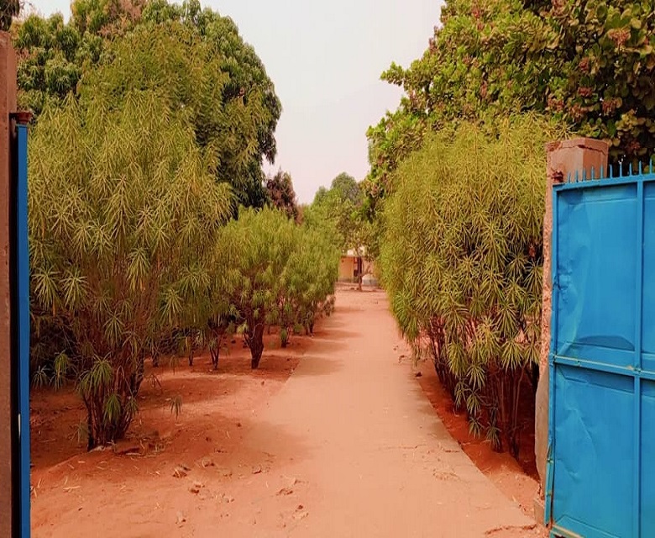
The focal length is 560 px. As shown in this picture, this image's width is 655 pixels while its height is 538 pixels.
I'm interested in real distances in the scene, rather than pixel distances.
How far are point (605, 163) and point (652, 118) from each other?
2.66 m

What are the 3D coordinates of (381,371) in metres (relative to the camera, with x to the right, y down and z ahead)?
(1.10, 2.09, 11.34)

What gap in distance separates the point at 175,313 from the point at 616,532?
4.25m

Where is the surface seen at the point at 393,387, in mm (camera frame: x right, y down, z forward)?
(1157, 2085, 9797)

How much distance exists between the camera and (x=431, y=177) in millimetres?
6512

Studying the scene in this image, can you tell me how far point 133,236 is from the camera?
17.5 feet

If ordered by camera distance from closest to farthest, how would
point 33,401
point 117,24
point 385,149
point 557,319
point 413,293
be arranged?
point 557,319 → point 413,293 → point 33,401 → point 385,149 → point 117,24

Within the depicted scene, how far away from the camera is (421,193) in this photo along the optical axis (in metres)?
6.60

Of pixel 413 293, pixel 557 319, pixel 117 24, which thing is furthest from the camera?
pixel 117 24

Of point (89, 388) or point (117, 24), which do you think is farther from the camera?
point (117, 24)

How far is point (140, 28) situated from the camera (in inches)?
436

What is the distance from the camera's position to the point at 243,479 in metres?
5.29

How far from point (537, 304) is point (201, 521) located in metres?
3.60

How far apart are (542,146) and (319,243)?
10.5 meters

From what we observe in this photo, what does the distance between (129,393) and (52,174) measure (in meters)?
2.51

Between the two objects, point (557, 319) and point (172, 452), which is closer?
point (557, 319)

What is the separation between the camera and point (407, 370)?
459 inches

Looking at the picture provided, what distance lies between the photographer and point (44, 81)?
514 inches

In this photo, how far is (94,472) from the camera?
213 inches

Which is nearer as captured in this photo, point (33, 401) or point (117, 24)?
point (33, 401)

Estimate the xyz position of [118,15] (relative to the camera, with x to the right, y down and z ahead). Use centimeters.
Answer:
(-567, -687, 1516)

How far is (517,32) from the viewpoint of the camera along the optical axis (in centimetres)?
624

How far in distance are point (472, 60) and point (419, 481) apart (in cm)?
715
